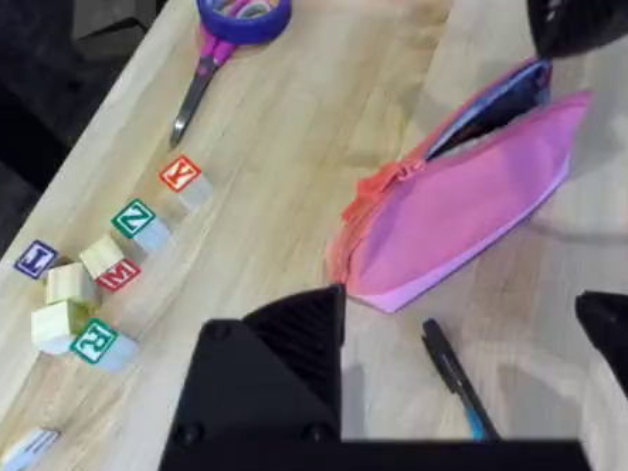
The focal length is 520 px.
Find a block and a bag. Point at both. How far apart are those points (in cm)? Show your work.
Block: pixel (104, 348), depth ≈ 38.7 cm
Bag: pixel (444, 199), depth ≈ 35.6 cm
Difference across the image ≈ 27.2 cm
Depth difference = 38.7 - 35.6 = 3.1 cm
Straight-line distance = √(difference across the image² + depth difference²) = √(27.2² + 3.1²) = 27.4 cm
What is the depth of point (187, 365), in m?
0.406
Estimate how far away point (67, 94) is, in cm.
180.2
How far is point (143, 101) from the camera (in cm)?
53.2
